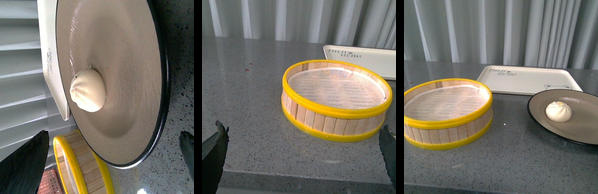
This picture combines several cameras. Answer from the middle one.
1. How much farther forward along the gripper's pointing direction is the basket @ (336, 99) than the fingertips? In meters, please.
0.247 meters or so.
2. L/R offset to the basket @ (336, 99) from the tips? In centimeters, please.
For the basket @ (336, 99): 9.6 centimeters right.
